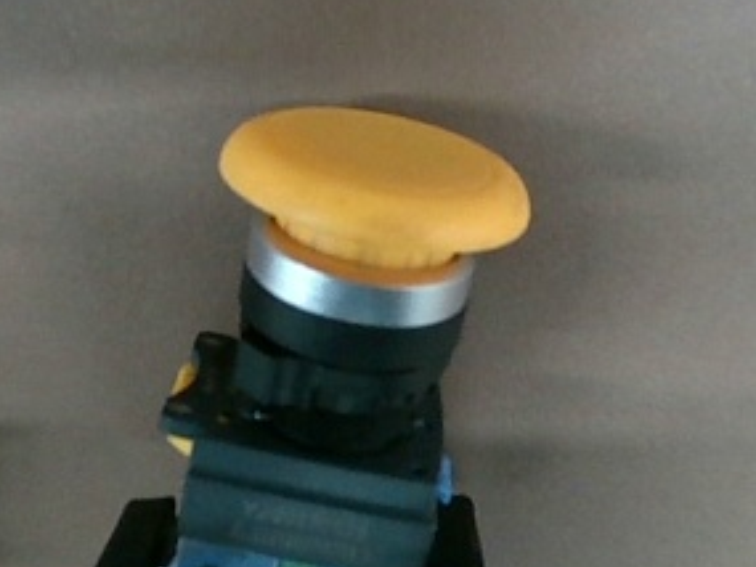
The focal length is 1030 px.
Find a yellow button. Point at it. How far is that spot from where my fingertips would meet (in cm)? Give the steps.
Where the fingertips would meet: at (296, 552), depth ≈ 16.4 cm
Yellow button: at (385, 189), depth ≈ 13.0 cm
Forward = object depth − fingertip depth = 13.0 − 16.4 = -3.4 cm
Right of the fingertips ≈ 1.4 cm
Down from the fingertips ≈ -5.8 cm
Straight-line distance = √(forward² + right² + down²) = √((-3.4)² + 1.4² + (-5.8)²) = 6.9 cm
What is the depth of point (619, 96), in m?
0.145
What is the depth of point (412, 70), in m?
0.147
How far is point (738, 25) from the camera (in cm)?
14.1
